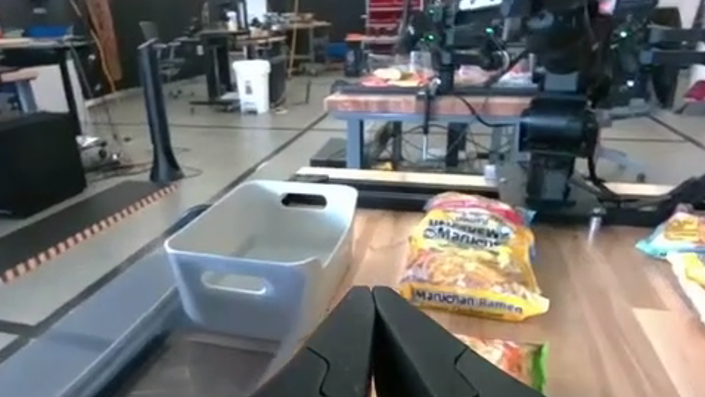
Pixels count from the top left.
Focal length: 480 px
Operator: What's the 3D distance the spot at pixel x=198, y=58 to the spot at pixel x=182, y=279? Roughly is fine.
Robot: around 20 feet
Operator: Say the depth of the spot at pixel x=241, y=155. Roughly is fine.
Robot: around 14 feet
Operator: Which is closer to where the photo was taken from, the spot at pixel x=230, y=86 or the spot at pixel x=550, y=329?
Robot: the spot at pixel x=550, y=329
